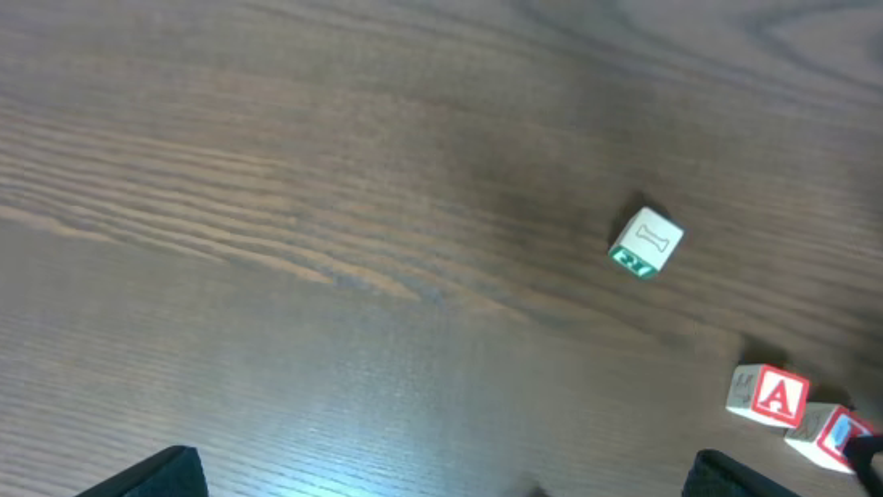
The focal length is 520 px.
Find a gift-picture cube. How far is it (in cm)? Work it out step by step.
Pixel: (766, 399)
Edge pixels: (760, 422), (775, 368)
Span in the image = sqrt((775 - 760)^2 + (422 - 368)^2) = 56 px
Real span ≈ 3.3 cm
Distance = focal length * real span / span in the image = 520 * 3.3 / 56 = 30.6 cm
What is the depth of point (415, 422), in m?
0.34
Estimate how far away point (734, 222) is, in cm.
35.7
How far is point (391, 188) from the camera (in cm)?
36.5
